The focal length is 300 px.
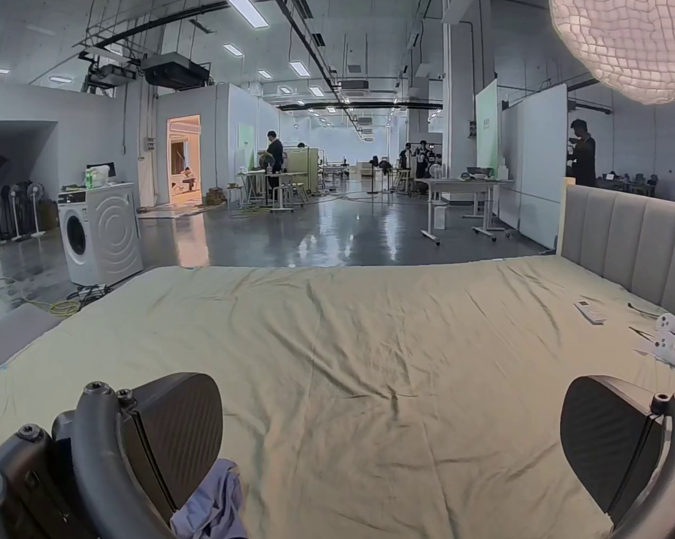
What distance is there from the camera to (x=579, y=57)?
2.732 ft

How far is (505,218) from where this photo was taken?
154.50 inches

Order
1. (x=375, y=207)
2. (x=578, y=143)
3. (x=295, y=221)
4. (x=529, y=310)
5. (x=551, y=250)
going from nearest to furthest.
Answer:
1. (x=529, y=310)
2. (x=551, y=250)
3. (x=578, y=143)
4. (x=295, y=221)
5. (x=375, y=207)

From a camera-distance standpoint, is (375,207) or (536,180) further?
(375,207)

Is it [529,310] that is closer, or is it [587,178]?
[529,310]

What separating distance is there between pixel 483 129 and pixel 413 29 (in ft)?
14.345

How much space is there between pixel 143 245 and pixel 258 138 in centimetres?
465.5

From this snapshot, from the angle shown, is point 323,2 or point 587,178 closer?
point 587,178

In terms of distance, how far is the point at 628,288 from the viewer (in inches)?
29.27

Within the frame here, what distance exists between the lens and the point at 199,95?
20.738 feet

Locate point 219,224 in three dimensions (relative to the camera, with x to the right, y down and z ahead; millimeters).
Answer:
(-2059, -728, 5045)

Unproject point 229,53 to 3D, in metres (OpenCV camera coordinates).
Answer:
(-3.125, -5.452, 6.368)

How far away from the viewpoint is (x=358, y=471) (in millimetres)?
398

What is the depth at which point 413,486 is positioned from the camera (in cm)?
36.0

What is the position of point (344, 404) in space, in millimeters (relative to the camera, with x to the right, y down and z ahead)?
(5, 254, 541)

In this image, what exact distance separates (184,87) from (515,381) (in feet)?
27.921

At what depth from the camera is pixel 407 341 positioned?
72.9cm

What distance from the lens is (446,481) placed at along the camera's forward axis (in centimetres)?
35.8

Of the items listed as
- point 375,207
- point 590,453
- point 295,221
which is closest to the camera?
point 590,453

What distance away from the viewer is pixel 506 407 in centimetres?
47.0

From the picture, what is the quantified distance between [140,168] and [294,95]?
443.4cm

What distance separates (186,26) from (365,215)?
21.258ft

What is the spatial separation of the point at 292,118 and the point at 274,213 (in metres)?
3.119
